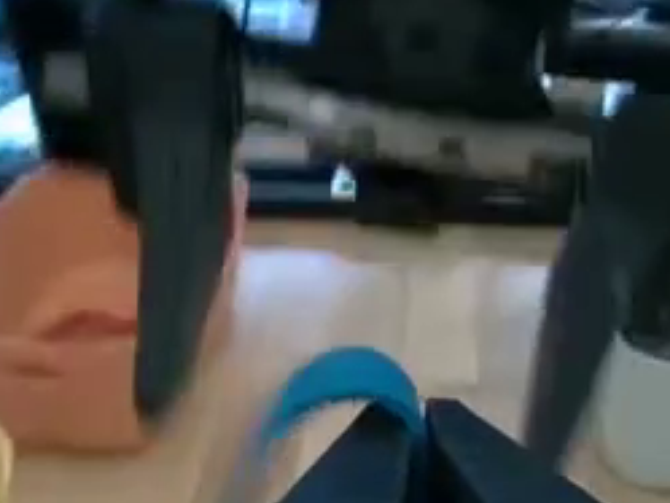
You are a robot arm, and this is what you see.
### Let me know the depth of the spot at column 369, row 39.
19.1 cm

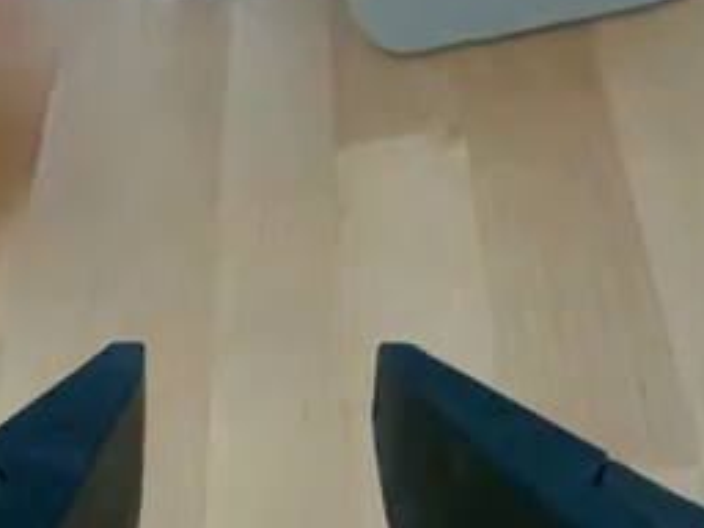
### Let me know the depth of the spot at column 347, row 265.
31.4 cm

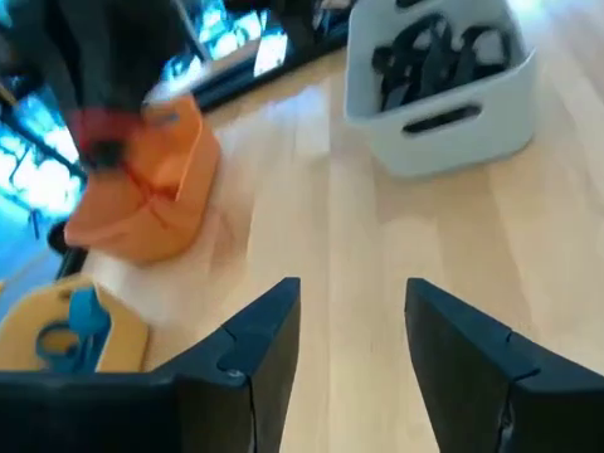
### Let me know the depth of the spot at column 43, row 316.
43.6 cm

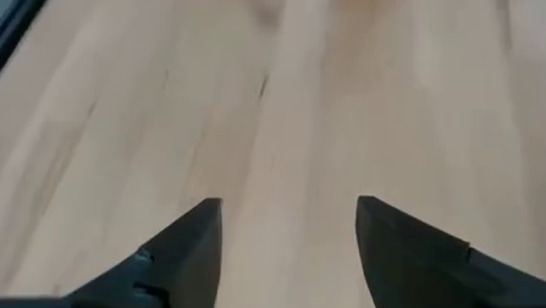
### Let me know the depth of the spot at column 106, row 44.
36.3 cm

